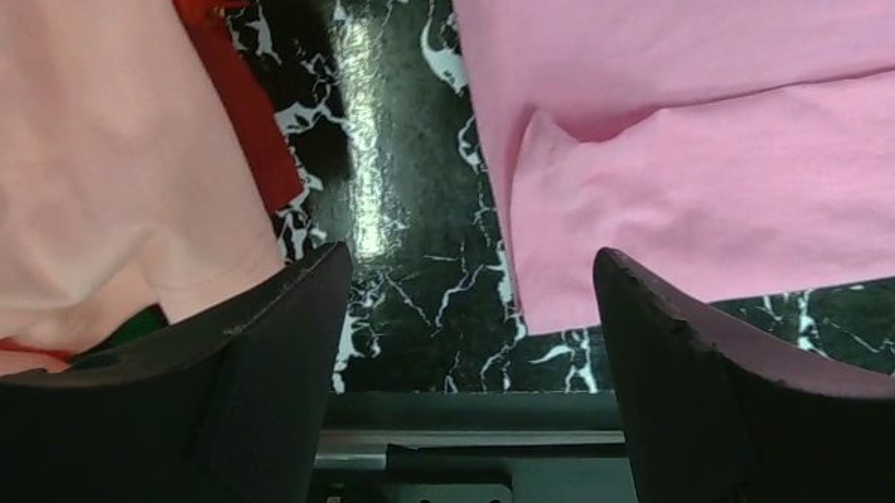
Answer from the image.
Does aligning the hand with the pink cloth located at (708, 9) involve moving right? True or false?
True.
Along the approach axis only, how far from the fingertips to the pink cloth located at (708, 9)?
That'd be 5.6 inches.
